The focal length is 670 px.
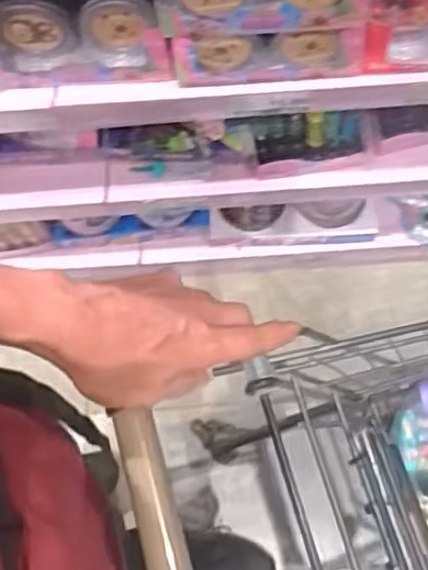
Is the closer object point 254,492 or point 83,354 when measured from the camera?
point 83,354

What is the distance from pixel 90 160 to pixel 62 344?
2.349 ft

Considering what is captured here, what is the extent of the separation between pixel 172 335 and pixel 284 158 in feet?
2.125

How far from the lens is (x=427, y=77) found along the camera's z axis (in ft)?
2.479

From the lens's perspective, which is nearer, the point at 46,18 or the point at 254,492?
the point at 46,18

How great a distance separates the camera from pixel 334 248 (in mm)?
1308

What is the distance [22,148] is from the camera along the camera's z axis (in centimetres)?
105.2

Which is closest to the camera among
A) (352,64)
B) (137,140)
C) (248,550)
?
(352,64)

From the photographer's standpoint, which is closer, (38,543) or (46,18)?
(38,543)

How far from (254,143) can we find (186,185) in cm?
12.6

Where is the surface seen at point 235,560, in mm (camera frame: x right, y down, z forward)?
(39, 453, 1210)

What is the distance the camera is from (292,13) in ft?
2.077

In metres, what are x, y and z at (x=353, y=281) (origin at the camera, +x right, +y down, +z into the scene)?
(0.295, -0.009, 1.413)

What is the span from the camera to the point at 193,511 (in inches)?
51.53

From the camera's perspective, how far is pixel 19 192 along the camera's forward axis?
1066 millimetres

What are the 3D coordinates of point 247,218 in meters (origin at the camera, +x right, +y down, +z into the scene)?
(0.063, -0.128, 1.265)

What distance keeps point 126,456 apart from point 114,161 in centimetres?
68.3

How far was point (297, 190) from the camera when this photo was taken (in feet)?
3.389

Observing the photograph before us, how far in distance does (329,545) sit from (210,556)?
212 mm

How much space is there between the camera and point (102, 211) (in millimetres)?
1055

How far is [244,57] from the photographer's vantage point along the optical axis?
739 millimetres

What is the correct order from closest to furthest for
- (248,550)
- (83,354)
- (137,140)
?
1. (83,354)
2. (137,140)
3. (248,550)

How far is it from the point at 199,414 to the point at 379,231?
19.62 inches
